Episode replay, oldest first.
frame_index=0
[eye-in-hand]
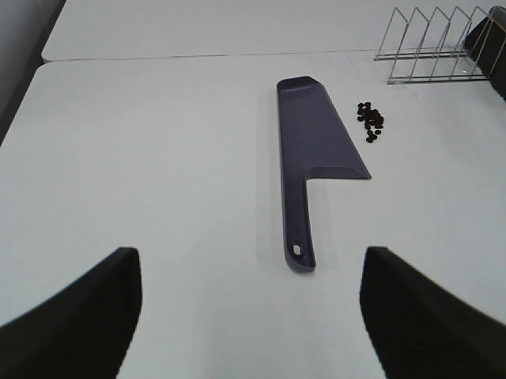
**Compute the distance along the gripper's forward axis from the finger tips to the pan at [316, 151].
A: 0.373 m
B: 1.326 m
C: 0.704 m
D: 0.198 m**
A

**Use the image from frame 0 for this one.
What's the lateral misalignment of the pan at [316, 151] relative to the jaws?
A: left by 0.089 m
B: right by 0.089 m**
B

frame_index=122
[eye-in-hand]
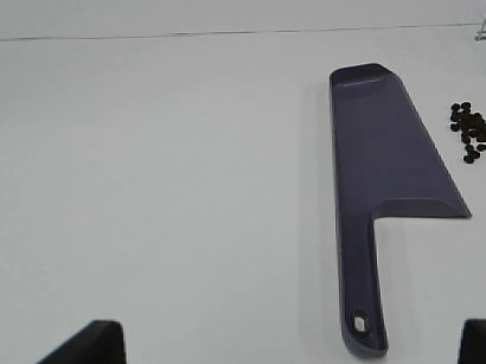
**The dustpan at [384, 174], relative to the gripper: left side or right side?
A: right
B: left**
A

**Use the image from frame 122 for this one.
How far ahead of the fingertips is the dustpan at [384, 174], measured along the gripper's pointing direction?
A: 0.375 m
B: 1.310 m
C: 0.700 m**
A

